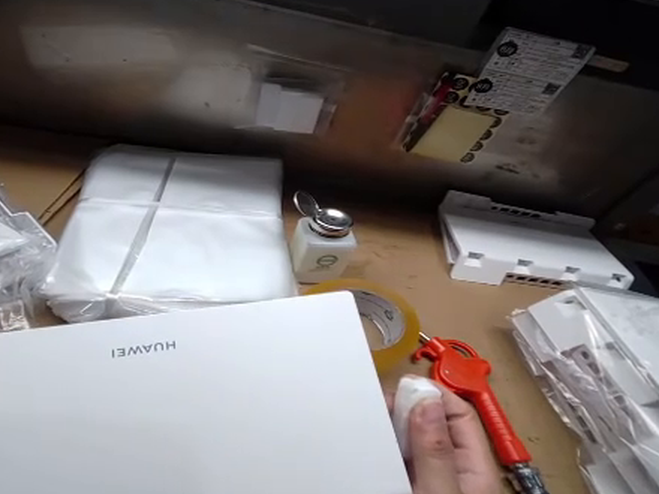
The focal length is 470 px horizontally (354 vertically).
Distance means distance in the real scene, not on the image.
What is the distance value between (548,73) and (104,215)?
494mm

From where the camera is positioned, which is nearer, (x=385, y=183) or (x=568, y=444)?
(x=568, y=444)

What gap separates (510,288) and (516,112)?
0.898ft

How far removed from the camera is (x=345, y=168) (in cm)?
60.8

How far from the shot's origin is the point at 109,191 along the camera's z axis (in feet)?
1.59

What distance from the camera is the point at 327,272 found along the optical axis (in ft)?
1.56

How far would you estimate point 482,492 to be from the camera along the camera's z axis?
0.775ft

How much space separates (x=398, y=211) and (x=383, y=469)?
0.47m

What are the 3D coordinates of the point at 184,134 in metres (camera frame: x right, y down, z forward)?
(-0.184, -0.190, 0.582)

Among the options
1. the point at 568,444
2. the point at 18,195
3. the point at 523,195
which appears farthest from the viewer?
the point at 523,195

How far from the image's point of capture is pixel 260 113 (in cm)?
52.5

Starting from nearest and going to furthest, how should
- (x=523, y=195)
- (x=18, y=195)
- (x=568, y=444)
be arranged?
(x=568, y=444) < (x=18, y=195) < (x=523, y=195)

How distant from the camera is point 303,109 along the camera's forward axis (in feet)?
1.72

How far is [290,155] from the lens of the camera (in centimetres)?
59.2

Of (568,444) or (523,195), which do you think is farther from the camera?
(523,195)

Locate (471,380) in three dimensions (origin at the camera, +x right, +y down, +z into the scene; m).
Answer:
(0.125, 0.156, 0.427)

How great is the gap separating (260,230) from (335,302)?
9.85 inches

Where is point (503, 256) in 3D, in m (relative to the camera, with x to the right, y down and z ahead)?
(0.208, 0.014, 0.569)

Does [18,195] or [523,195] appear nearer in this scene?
[18,195]

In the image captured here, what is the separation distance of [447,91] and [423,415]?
1.477ft

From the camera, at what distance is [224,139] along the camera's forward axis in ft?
1.88

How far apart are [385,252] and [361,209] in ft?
0.34

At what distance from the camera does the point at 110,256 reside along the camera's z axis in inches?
16.23
